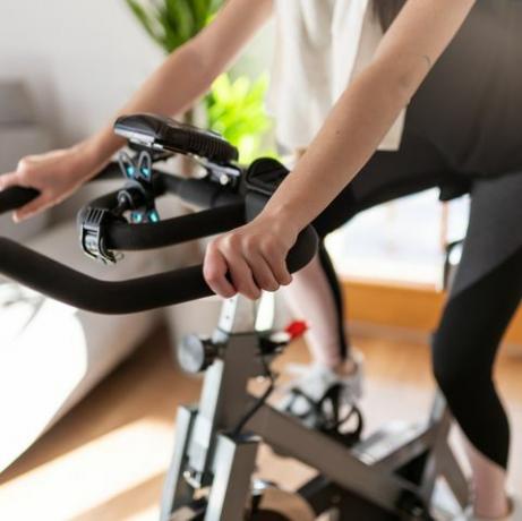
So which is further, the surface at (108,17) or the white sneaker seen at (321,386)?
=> the surface at (108,17)
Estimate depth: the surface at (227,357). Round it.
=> approximately 5 ft
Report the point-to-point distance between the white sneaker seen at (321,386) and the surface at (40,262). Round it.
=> approximately 3 ft
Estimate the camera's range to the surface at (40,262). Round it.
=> approximately 3 ft
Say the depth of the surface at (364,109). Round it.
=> approximately 4 ft
